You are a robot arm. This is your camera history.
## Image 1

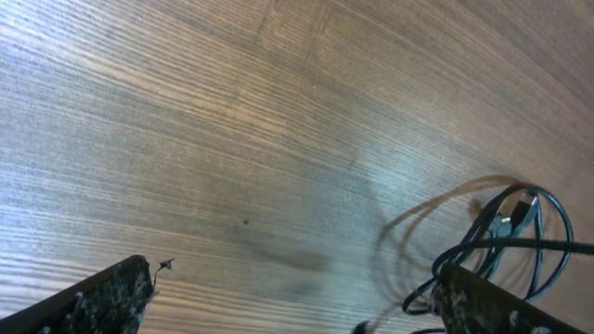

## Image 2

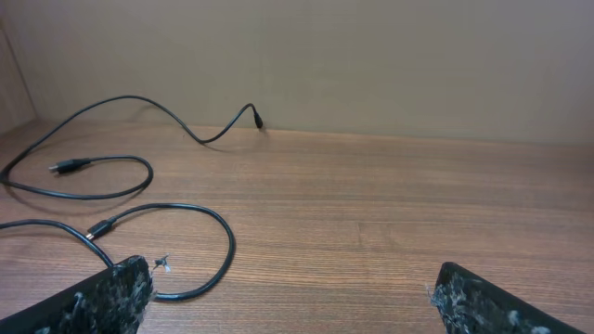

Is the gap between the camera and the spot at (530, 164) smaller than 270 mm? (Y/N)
N.
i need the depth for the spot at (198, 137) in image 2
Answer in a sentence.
From the lens, the spot at (198, 137) in image 2 is about 578 mm away.
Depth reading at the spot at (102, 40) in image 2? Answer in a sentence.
The spot at (102, 40) in image 2 appears at a camera distance of 551 mm.
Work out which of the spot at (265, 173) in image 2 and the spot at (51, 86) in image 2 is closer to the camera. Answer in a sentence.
Between the spot at (265, 173) in image 2 and the spot at (51, 86) in image 2, the one closer to the camera is the spot at (265, 173) in image 2.
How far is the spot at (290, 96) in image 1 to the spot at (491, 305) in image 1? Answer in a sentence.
The 3D distance between the spot at (290, 96) in image 1 and the spot at (491, 305) in image 1 comes to 169 mm.
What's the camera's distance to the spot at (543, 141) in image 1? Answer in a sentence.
From where the picture was taken, the spot at (543, 141) in image 1 is about 306 mm away.
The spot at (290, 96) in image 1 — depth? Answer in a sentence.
From the look of it, the spot at (290, 96) in image 1 is 210 mm from the camera.
